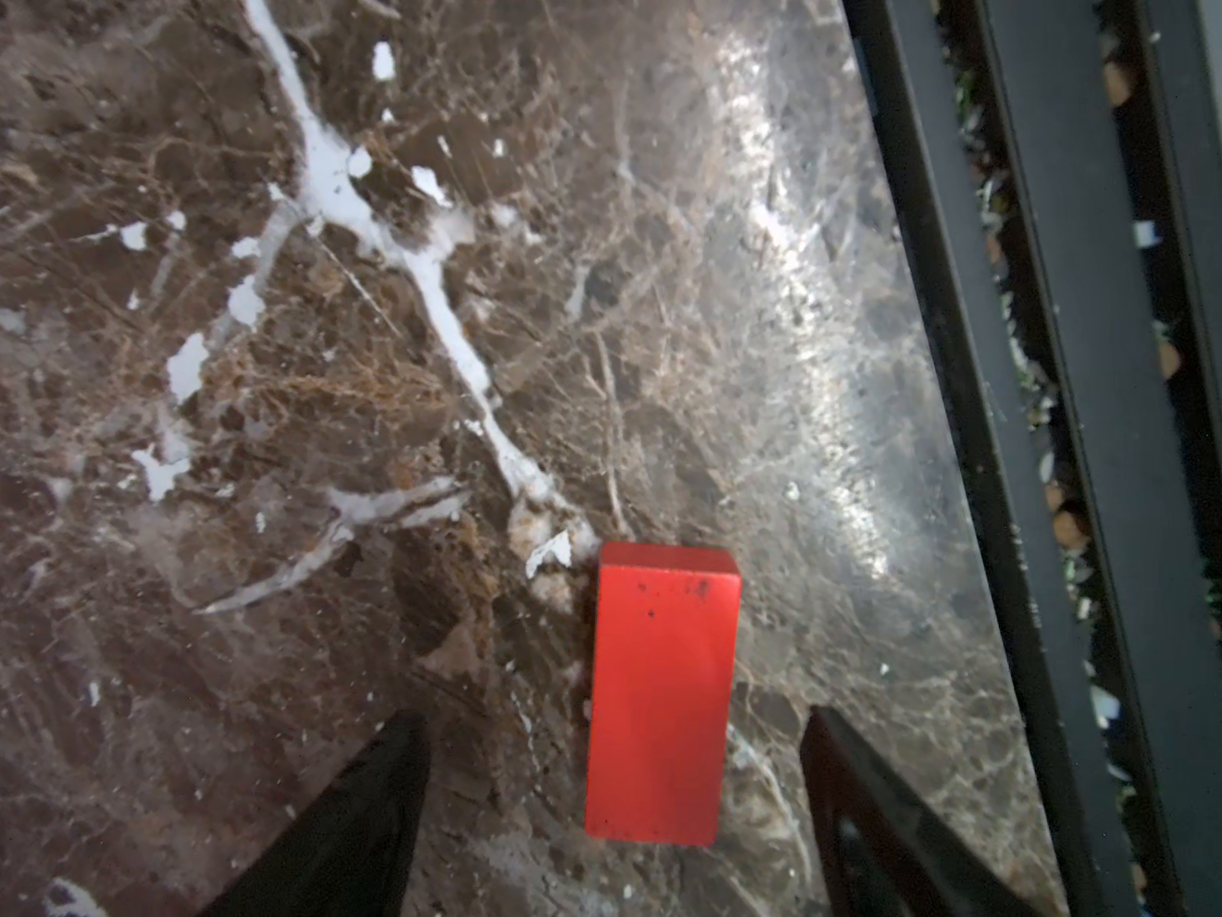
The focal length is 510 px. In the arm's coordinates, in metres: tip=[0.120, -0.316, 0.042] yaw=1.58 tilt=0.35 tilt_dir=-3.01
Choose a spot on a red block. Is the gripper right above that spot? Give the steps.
Red block: at (669, 590)
Where the gripper would land: (617, 689)
Gap right in the image ≈ 0.011 m
Gap up in the image ≈ 0.020 m
Image right, in the arm's axes = (cos(yaw), sin(yaw)) = (cos(1.58), sin(1.58)) = (-0.009, 1.000)
Image up, in the arm's axes = (-sin(yaw), cos(yaw)) = (-1.000, -0.009)
Move = gap right × image right + gap up × image up = 0.011 × (-0.009, 1.000) + 0.020 × (-1.000, -0.009) = (-0.020, 0.011) m
New position = tip + move = (0.120, -0.316) + (-0.020, 0.011) = (0.100, -0.305) m
Length of the move = √((-0.020)² + 0.011²) = 0.023 m
Lined up (within 0.02 m)? 0.023 ≥ 0.02, so no
